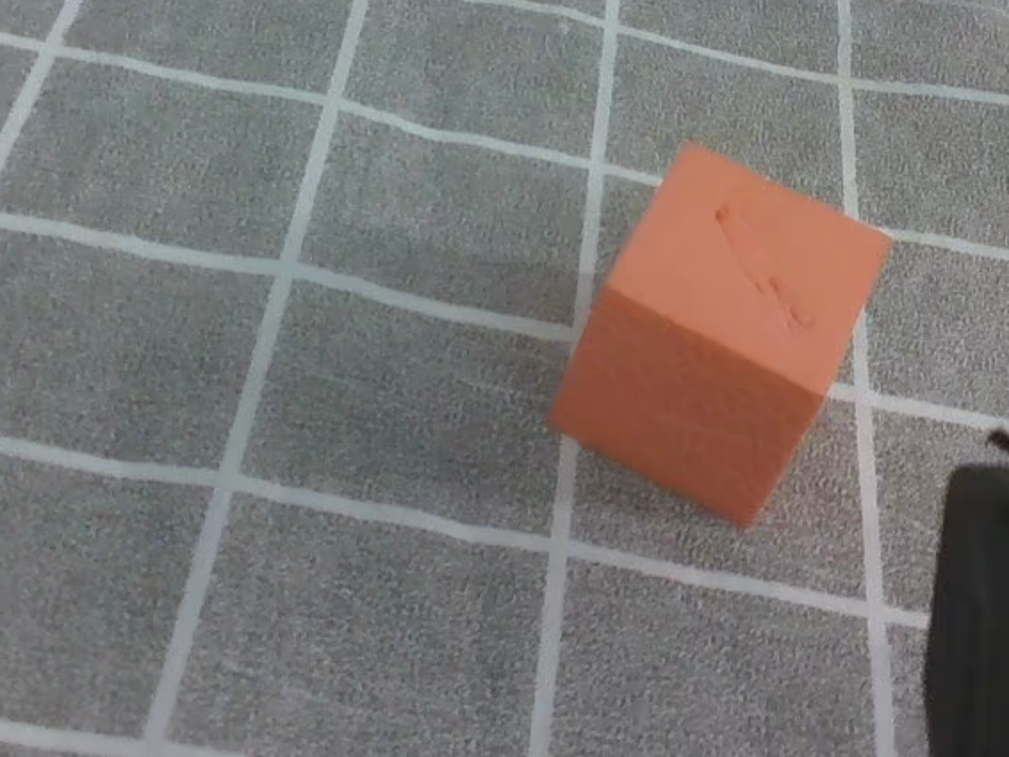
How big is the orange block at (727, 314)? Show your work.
Actual size ≈ 4.7 cm
Edges: (647, 475), (790, 190)
Size in pixels = √((790 − 647)² + (475 − 190)²) = 319 px
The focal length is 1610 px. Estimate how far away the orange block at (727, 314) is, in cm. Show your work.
Distance = focal length × actual size ÷ size in pixels = 1610 × 4.7 ÷ 319 = 23.7 cm
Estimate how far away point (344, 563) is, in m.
0.216
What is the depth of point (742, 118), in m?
0.300
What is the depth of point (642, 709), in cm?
21.2
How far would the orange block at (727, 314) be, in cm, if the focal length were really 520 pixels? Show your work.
Distance = focal length × actual size ÷ size in pixels = 520 × 4.7 ÷ 319 = 7.7 cm
